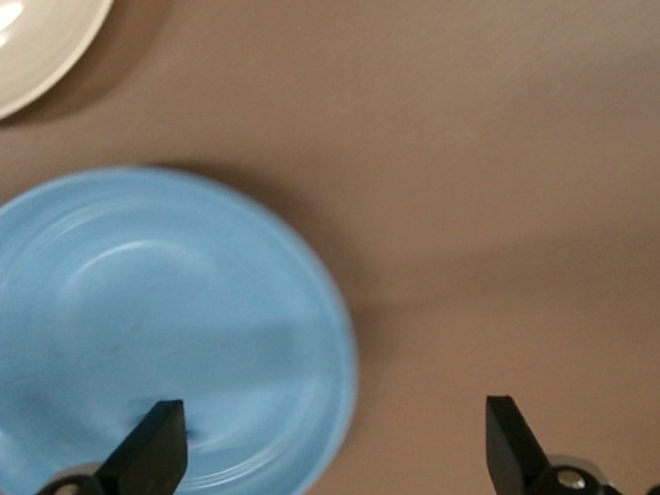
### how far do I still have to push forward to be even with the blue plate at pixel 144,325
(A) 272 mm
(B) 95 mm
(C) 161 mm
B

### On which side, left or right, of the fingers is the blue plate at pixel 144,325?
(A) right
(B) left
B

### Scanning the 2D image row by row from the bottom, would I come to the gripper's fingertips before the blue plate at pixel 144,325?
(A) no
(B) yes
B

